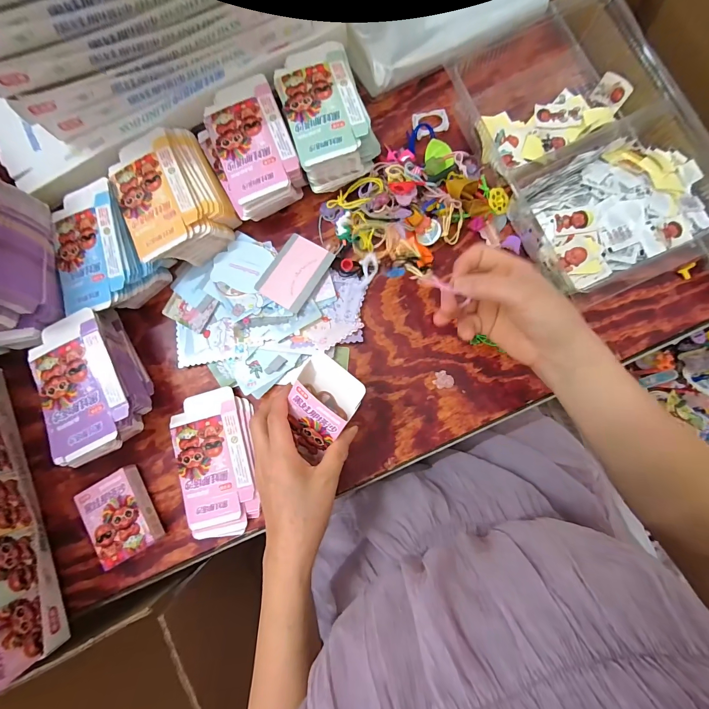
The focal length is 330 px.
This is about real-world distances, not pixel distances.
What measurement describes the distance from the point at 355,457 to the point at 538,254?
0.315m

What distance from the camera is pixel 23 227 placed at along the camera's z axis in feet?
1.187

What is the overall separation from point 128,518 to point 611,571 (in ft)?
1.469

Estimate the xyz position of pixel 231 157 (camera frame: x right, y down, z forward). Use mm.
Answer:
(-143, -229, 385)

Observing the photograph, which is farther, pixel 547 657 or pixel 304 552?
pixel 304 552

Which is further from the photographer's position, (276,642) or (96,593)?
(96,593)

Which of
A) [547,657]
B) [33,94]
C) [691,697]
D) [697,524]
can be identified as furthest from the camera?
[33,94]

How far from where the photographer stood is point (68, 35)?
0.310 m

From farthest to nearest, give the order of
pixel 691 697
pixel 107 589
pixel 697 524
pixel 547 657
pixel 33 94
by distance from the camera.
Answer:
1. pixel 107 589
2. pixel 33 94
3. pixel 697 524
4. pixel 547 657
5. pixel 691 697

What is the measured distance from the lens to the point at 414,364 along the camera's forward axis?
0.399 metres

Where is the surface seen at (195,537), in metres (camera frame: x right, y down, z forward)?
(-0.185, 0.213, 0.385)

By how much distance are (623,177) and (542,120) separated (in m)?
0.125

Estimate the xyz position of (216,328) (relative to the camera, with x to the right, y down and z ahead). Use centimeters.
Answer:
(-17.1, -3.2, 41.0)

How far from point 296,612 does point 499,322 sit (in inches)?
12.54

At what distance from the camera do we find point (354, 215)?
0.410 m

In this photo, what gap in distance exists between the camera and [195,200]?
383 millimetres

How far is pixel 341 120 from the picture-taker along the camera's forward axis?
1.231 feet

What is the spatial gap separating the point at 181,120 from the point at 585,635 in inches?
23.25

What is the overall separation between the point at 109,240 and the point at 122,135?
5.41 inches

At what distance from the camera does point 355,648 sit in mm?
205

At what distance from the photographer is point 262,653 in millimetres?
302

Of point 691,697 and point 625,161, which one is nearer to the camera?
point 691,697

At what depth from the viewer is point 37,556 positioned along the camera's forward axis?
37.5 centimetres
